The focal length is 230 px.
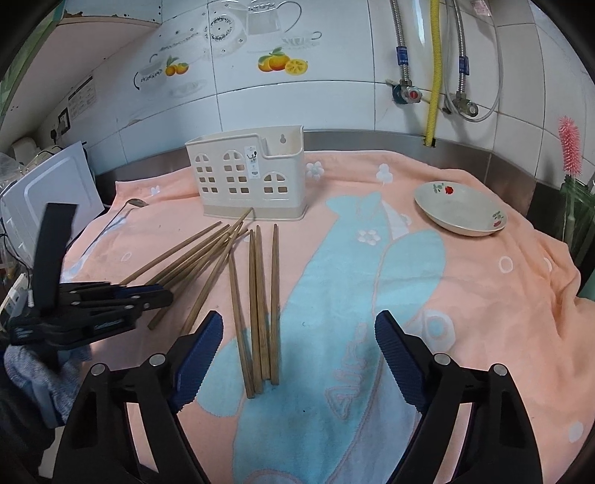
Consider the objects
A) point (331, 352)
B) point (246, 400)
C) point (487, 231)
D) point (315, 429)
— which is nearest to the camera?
point (315, 429)

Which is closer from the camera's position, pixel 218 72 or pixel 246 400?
pixel 246 400

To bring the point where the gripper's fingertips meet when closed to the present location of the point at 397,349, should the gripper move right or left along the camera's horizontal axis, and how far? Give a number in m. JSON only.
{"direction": "right", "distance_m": 0.041}

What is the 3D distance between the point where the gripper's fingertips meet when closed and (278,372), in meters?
0.082

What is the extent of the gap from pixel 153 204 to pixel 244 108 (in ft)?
1.018

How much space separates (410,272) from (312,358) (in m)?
0.157

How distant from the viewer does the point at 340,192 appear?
0.434m

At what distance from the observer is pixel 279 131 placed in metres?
0.327

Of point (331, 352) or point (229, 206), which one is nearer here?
point (331, 352)

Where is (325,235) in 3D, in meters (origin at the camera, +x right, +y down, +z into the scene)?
(0.041, -0.026, 0.327)

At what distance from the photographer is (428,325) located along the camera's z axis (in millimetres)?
193

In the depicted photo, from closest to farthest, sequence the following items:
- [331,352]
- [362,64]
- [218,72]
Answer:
[331,352]
[362,64]
[218,72]

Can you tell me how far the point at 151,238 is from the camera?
0.361 meters

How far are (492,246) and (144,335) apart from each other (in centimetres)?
48.6

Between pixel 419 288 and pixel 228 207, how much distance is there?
0.315m

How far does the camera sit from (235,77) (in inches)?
14.15

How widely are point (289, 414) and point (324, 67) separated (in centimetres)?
52.8

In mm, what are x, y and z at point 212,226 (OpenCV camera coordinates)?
(-141, -44, 362)

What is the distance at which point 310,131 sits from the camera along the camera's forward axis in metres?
0.412

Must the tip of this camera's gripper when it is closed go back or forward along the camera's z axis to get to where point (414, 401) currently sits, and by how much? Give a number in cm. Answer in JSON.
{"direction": "back", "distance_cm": 6.7}

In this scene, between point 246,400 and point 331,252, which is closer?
point 246,400

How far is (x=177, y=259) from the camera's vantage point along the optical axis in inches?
12.17

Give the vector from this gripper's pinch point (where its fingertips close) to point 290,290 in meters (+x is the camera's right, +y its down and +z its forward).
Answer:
(-0.008, 0.005, 0.121)

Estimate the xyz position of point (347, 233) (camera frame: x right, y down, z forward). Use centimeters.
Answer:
(7.3, -2.8, 32.7)

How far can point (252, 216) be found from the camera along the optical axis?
0.372m

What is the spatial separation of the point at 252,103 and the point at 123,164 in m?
0.432

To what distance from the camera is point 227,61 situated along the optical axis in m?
0.334
